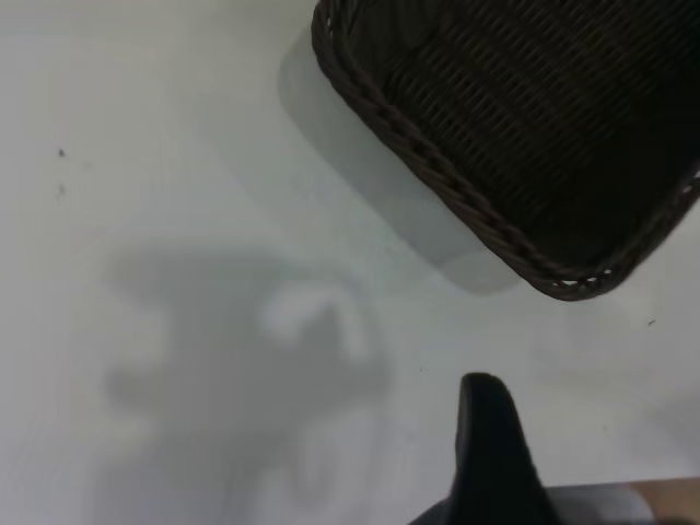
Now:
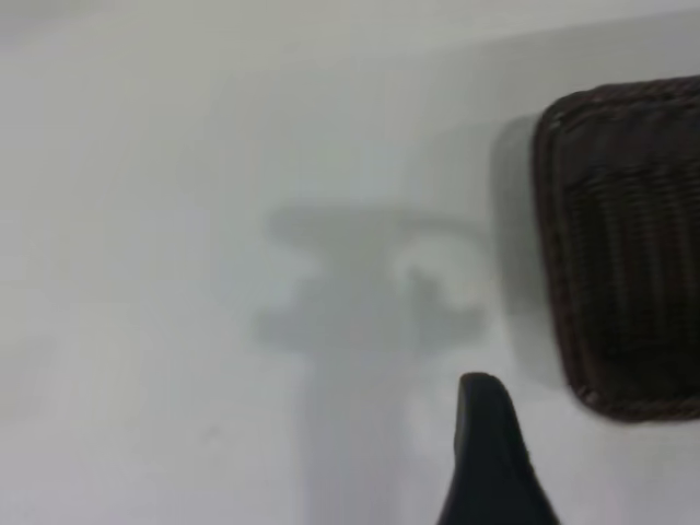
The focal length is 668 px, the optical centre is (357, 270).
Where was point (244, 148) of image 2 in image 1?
out of view
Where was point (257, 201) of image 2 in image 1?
out of view
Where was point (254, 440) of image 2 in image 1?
[130, 159]
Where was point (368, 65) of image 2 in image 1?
out of view
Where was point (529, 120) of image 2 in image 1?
out of view
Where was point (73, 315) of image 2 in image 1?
out of view
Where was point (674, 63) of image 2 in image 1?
out of view
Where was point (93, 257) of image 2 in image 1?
out of view
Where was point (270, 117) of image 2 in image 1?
out of view
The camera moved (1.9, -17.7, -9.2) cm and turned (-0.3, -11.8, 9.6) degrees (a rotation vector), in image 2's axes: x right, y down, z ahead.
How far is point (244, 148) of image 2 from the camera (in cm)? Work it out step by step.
Match in image 1: out of view, so can't triangulate
Estimated depth ≈ 50.3 cm
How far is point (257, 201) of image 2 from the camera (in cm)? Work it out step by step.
Match in image 1: out of view, so can't triangulate
Estimated depth ≈ 50.1 cm
